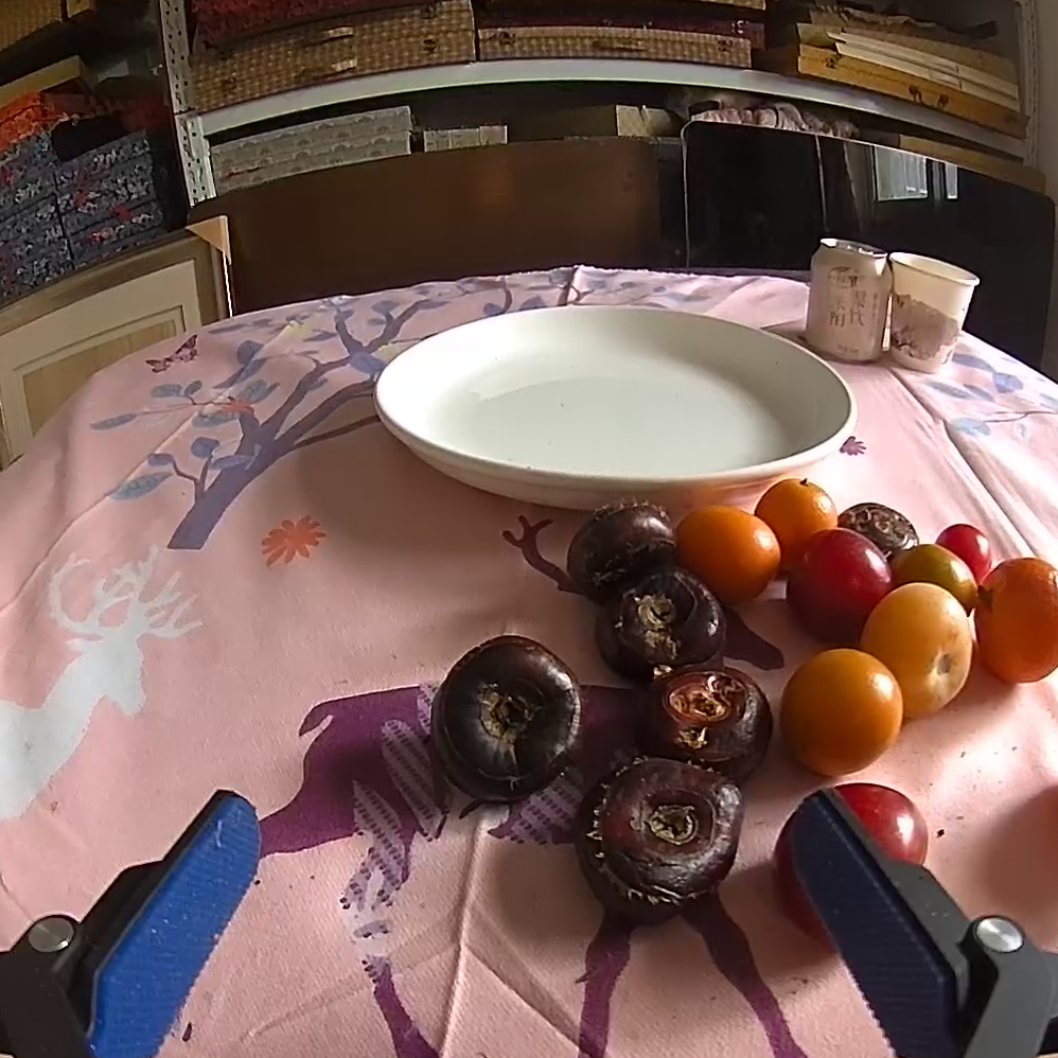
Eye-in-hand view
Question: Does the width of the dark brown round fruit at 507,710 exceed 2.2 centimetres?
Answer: Yes.

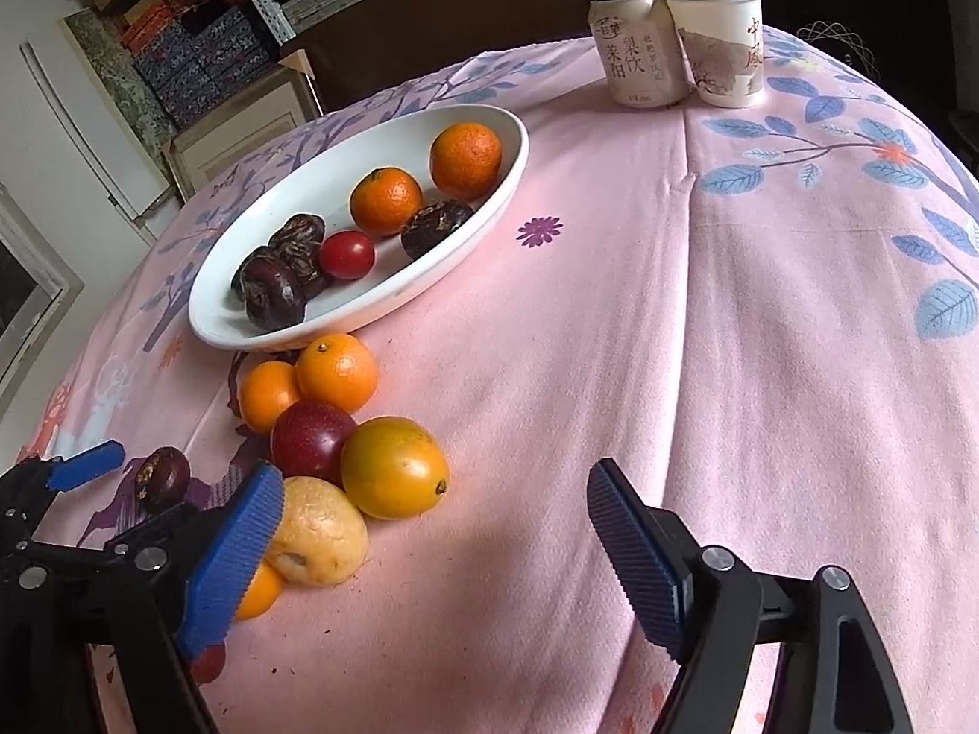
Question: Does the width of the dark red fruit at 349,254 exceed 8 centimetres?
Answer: No.

